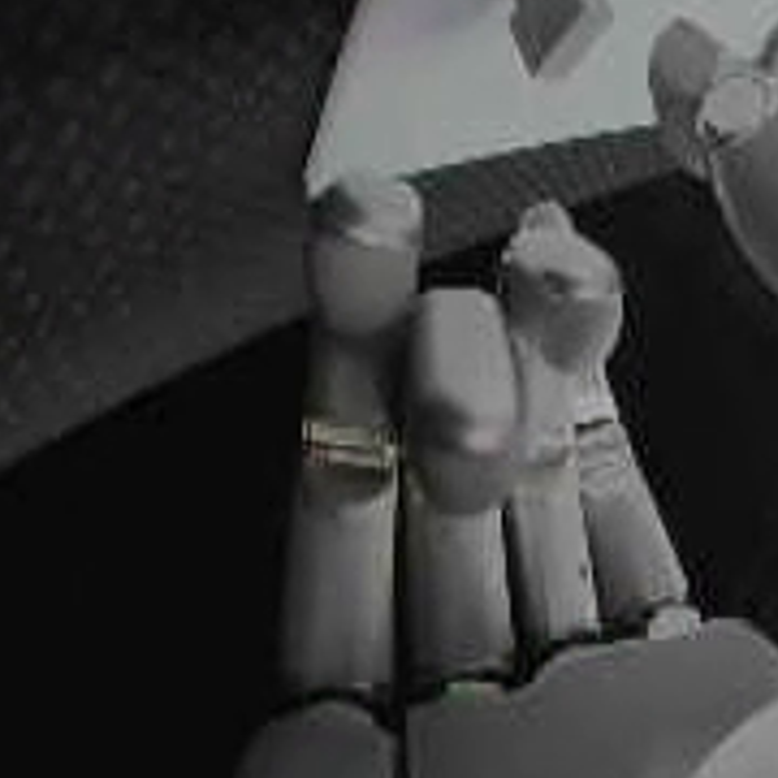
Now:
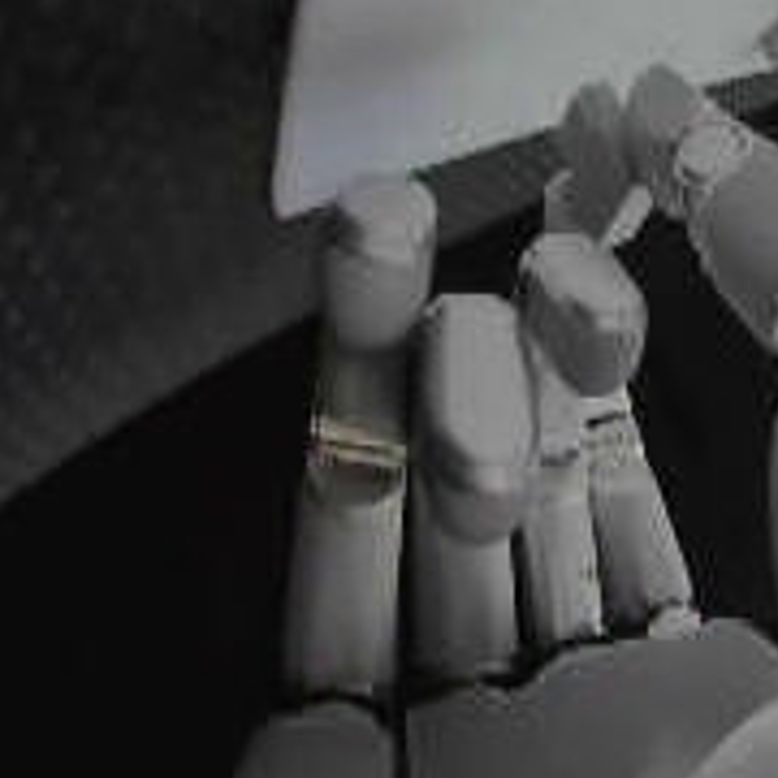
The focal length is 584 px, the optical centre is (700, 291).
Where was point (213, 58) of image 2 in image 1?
[282, 32]
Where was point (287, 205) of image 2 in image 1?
[315, 184]
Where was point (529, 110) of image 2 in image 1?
[530, 125]
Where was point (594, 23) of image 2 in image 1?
[594, 47]
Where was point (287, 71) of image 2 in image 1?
[339, 55]
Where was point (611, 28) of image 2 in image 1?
[608, 52]
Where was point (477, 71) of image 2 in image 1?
[493, 79]
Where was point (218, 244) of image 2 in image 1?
[246, 219]
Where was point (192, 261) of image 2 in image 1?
[221, 233]
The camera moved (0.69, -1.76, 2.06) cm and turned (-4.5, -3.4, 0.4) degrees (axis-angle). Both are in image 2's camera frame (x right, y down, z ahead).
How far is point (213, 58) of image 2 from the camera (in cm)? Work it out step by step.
In image 1: (282, 32)
Lens distortion: too large to triangulate
Estimated depth: about 8.5 cm
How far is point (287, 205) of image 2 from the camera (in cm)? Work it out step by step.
In image 1: (315, 184)
Lens distortion: too large to triangulate
Estimated depth: about 14.5 cm
